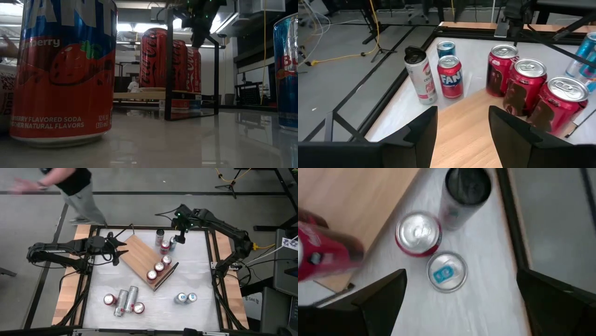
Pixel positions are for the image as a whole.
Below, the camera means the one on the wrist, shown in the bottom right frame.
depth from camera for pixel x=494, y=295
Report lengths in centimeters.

Roughly 32.9 cm from the viewpoint.

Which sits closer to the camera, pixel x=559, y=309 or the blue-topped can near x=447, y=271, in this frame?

The closer one is pixel x=559, y=309.

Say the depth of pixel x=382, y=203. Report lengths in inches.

It's roughly 10.7 in from the lens.

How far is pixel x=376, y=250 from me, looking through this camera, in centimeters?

30.8 cm from the camera.

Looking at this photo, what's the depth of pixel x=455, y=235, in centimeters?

Its depth is about 32.7 cm.

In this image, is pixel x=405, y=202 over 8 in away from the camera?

Yes.

